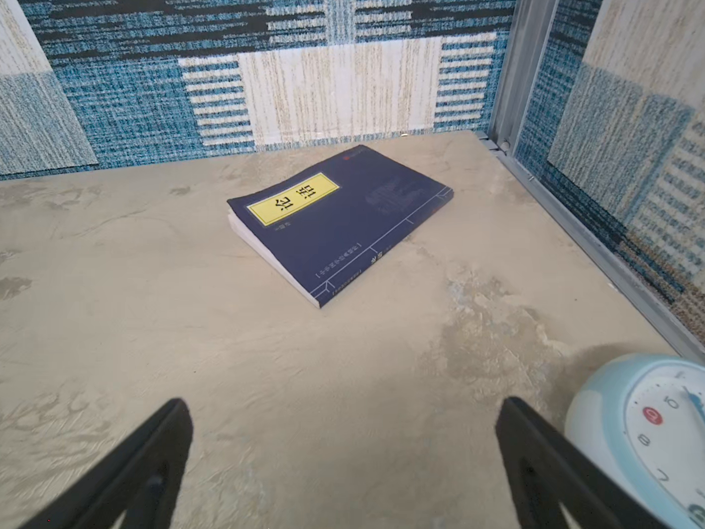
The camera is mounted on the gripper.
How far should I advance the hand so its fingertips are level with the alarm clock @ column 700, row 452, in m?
0.035 m.
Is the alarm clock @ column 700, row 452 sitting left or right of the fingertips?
Right.
